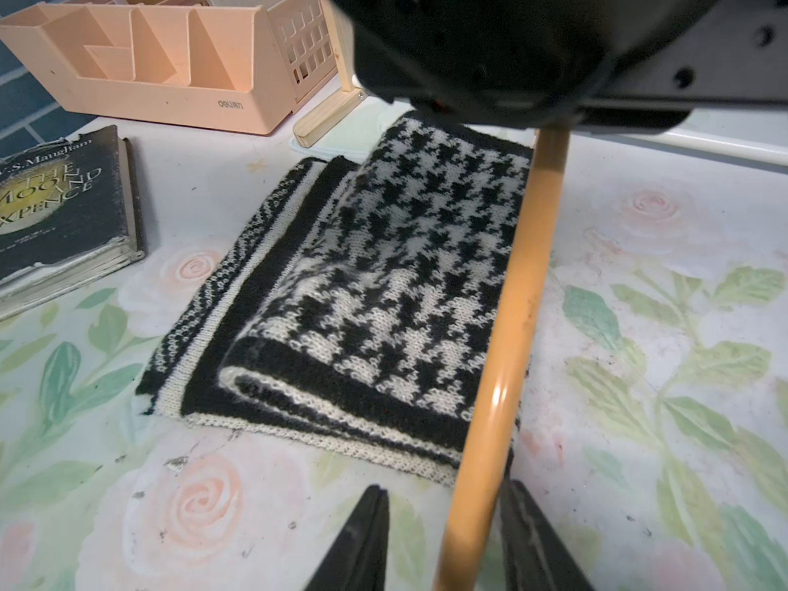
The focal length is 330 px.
Q: how far from the black book at (47, 205) are the gripper tips right now
A: 43.1 centimeters.
Q: With respect to the gripper, is the houndstooth scarf at (324, 345) located on the left or on the right?
A: Left.
Q: How far forward until the jaws are level with the houndstooth scarf at (324, 345)?
A: 7.5 centimeters.
